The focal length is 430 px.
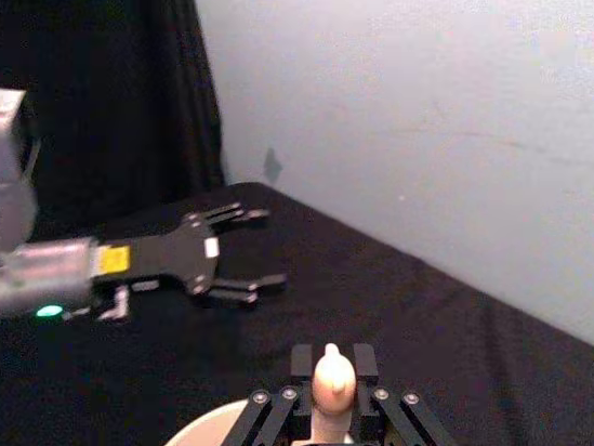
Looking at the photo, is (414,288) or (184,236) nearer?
(184,236)

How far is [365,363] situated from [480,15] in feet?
1.225

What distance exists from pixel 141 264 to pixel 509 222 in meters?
0.359

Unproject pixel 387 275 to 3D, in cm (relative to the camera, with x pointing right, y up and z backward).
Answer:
(11.3, -6.5, -52.7)

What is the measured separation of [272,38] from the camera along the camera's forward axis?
68.2cm

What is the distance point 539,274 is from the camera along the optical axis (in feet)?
1.394

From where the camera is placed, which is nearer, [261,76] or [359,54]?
[359,54]

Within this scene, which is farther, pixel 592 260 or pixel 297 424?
pixel 592 260

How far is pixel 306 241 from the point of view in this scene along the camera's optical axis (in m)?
0.630

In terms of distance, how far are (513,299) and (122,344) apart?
43.0 centimetres

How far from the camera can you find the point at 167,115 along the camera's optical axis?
93.0 cm

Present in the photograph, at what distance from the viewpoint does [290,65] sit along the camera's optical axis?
0.664 metres

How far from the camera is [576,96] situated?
1.128 ft

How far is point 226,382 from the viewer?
0.400 meters

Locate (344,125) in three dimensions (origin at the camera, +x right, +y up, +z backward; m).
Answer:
(0.068, 0.139, -0.604)

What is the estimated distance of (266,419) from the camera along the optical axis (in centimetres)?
12.6

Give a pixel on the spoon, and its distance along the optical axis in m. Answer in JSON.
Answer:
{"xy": [333, 379], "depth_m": 0.144}

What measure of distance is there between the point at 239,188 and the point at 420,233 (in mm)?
418
